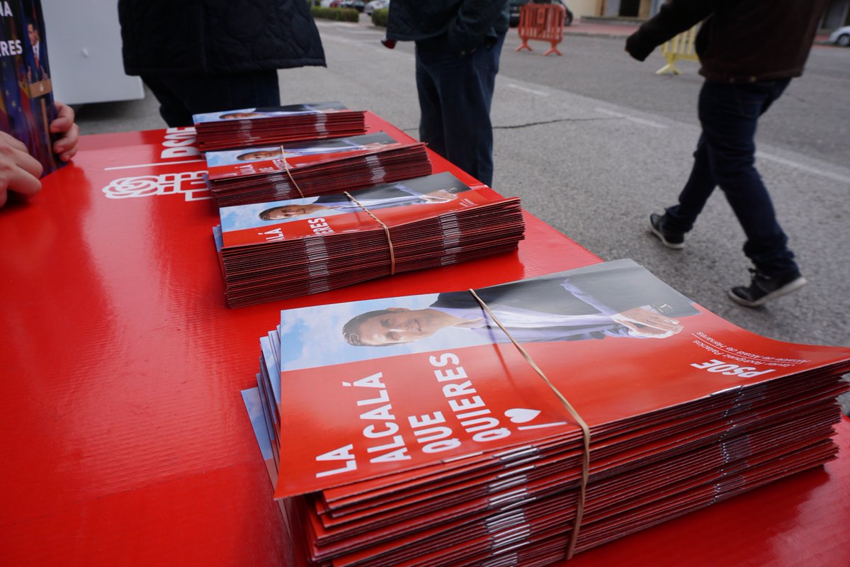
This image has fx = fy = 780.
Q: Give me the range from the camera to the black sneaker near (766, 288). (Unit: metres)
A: Approximately 2.888 m.
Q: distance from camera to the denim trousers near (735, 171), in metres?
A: About 2.790 m from the camera.
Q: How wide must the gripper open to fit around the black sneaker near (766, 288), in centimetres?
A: It measures about 12.3 cm.
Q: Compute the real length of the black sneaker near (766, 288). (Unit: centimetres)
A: About 28.8 cm, I think.
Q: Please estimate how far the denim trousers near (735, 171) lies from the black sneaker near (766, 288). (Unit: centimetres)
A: ~45.7 cm
